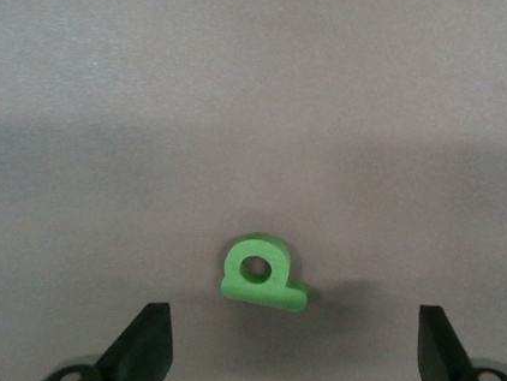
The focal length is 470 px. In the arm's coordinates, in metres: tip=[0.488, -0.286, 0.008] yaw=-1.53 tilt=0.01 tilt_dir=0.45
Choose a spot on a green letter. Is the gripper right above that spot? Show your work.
Green letter: pixel (261, 273)
Going straight down, the gripper lands at: (297, 315)
Gap right in the image ≈ -0.013 m
Gap up in the image ≈ 0.018 m
Image right, in the arm's axes = (cos(yaw), sin(yaw)) = (cos(-1.53), sin(-1.53)) = (0.041, -0.999)
Image up, in the arm's axes = (-sin(yaw), cos(yaw)) = (0.999, 0.041)
Move = gap right × image right + gap up × image up = -0.013 × (0.041, -0.999) + 0.018 × (0.999, 0.041) = (0.017, 0.014) m
New position = tip + move = (0.488, -0.286) + (0.017, 0.014) = (0.505, -0.272) m
Length of the move = √(0.017² + 0.014²) = 0.022 m
Lined up (within 0.02 m)? 0.022 ≥ 0.02, so no
